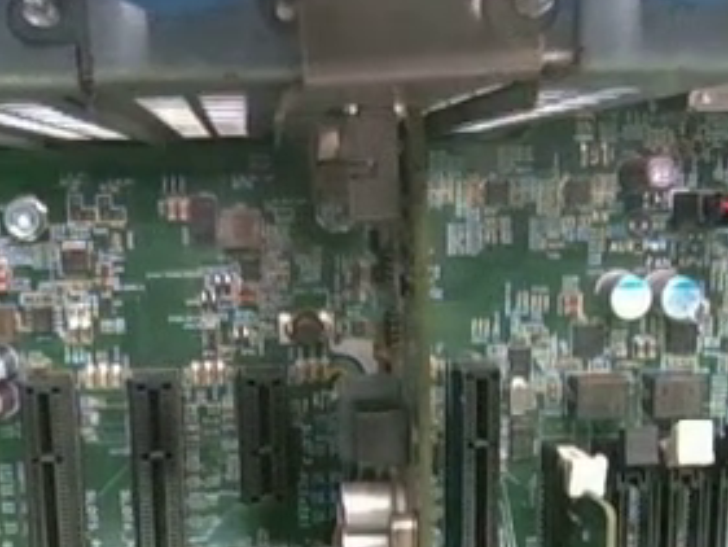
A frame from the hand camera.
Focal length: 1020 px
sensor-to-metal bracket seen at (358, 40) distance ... 9 cm
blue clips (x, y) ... no blue clips visible
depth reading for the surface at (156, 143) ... 19 cm
